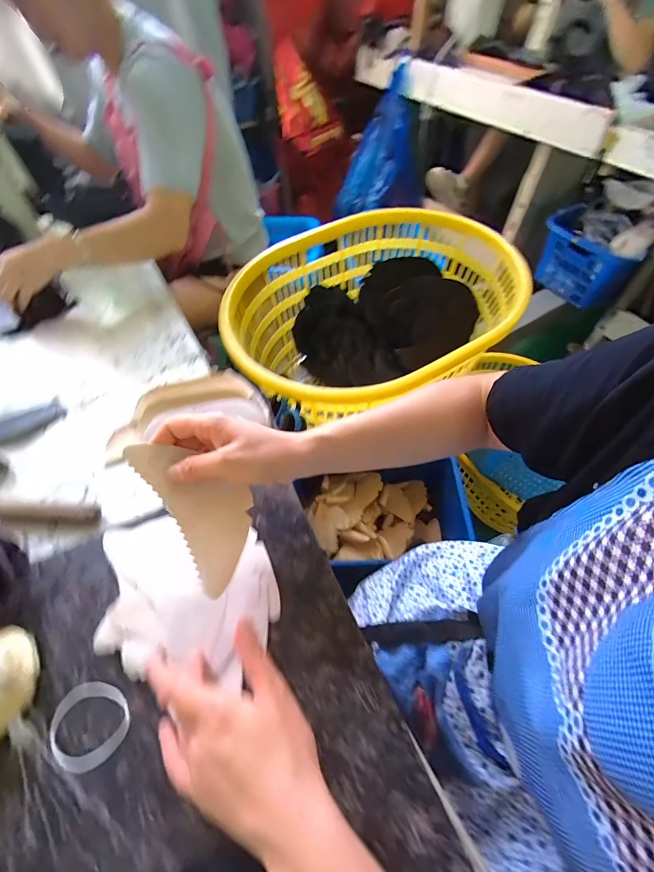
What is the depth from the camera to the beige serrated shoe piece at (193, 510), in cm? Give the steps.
Edges: (131, 445), (221, 595)
Real size parallel to the image plane: about 15.7 cm
Size in pixels = sqrt((221 - 131)^2 + (595 - 445)^2) = 175 px
Focal length: about 350 px
Depth = focal length * real size / size in pixels = 350 * 15.7 / 175 = 31.4 cm
